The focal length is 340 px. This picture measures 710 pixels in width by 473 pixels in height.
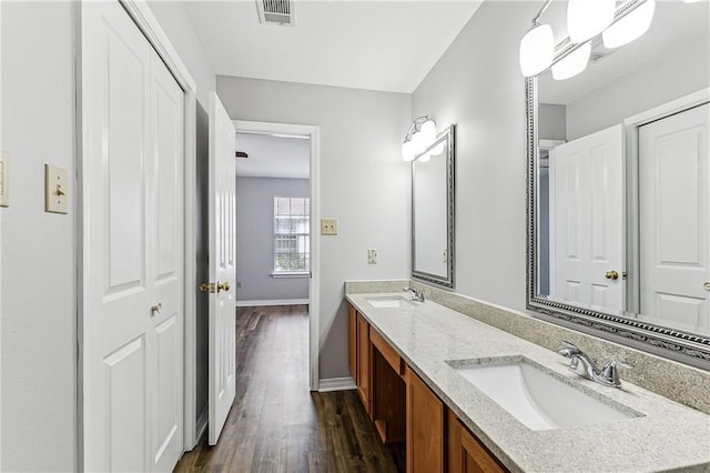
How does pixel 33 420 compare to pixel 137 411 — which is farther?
pixel 137 411

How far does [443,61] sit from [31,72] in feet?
7.20

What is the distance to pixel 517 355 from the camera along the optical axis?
126 centimetres

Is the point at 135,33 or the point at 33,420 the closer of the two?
the point at 33,420

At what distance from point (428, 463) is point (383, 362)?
93cm

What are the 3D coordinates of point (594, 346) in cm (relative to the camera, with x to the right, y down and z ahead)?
(80, 37, 114)

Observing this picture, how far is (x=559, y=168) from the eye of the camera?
1.32 meters

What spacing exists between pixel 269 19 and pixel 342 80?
2.77 ft

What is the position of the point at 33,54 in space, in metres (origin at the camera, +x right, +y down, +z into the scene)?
(-0.74, -0.42, 0.79)

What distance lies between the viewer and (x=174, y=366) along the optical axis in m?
1.76

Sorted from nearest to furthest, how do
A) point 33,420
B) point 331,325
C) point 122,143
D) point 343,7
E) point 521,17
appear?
point 33,420, point 122,143, point 521,17, point 343,7, point 331,325

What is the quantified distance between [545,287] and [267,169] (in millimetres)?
5199

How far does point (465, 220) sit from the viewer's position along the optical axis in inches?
80.7

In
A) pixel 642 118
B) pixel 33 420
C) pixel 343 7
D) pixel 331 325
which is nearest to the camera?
pixel 33 420

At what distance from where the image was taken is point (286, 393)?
2.68 meters

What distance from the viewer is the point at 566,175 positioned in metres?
1.29

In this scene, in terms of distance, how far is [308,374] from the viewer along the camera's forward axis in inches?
119

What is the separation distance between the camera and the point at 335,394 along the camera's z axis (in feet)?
8.80

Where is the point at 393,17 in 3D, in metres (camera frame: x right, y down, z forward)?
(0.22, -1.24, 1.93)

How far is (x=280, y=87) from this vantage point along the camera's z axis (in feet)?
8.85

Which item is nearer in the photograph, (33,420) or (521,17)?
(33,420)

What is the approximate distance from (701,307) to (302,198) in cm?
623

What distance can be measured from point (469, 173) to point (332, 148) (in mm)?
1203
